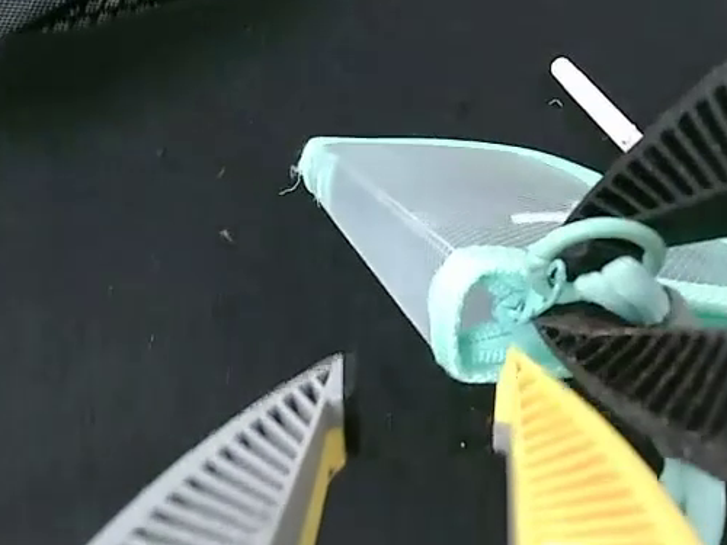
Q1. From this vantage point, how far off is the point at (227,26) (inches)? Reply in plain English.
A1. I'd estimate 16.4 in.

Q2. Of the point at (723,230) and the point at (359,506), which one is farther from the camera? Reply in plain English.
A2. Farther: the point at (359,506)

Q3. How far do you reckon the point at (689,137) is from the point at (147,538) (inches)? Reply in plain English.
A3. Straight line: 4.3 in.

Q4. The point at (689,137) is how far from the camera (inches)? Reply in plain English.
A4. That's 4.7 in.

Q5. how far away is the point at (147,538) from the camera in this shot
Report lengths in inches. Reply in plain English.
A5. Close to 3.3 in.

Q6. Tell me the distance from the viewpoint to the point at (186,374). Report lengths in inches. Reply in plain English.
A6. Close to 12.1 in.

